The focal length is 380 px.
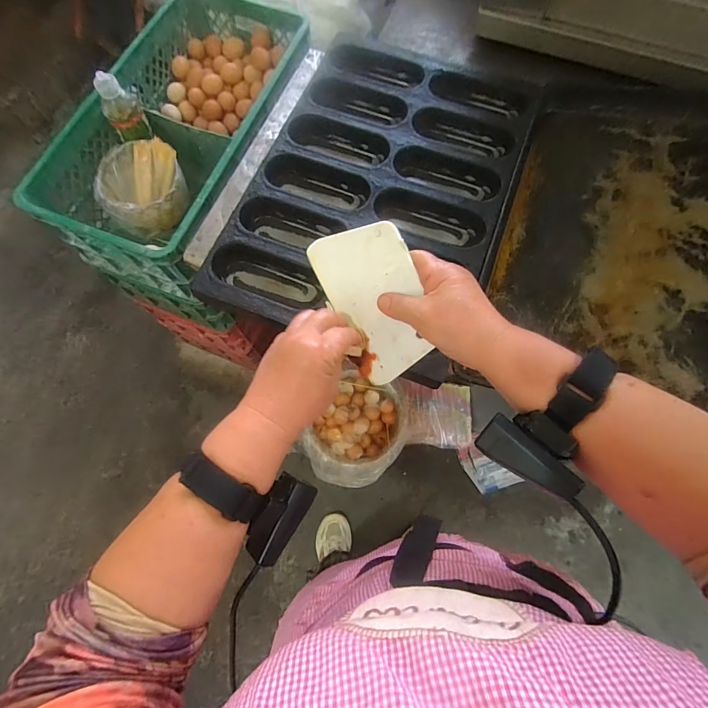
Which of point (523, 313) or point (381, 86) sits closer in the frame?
point (523, 313)

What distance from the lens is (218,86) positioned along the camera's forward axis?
90.9cm

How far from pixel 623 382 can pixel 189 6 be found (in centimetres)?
116.6

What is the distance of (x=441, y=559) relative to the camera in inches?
14.48

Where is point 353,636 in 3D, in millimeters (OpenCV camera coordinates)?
(-1, 166, 224)

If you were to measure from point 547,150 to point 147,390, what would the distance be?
1.316m

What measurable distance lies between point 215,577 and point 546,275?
0.593m

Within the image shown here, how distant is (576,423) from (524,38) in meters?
0.876

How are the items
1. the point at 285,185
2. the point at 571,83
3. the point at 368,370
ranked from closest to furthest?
the point at 368,370
the point at 285,185
the point at 571,83

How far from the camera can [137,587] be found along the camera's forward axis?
240mm

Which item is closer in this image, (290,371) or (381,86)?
(290,371)

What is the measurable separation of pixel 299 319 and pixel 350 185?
1.341 feet

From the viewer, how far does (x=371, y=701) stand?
0.184 m

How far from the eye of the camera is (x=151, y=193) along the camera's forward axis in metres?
0.830

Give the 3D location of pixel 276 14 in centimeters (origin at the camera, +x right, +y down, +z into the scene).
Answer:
(-17.4, -75.9, 85.2)

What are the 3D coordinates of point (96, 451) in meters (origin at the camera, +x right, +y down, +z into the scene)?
(-0.857, 0.325, 1.268)

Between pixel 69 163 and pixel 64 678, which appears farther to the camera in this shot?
pixel 69 163

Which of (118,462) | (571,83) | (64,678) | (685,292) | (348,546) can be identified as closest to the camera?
(64,678)

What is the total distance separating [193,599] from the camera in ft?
0.835

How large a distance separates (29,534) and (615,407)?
159.5 centimetres

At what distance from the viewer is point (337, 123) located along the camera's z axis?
680 millimetres

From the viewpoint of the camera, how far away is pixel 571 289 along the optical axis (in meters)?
0.585

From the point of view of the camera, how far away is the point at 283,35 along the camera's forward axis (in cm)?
88.4
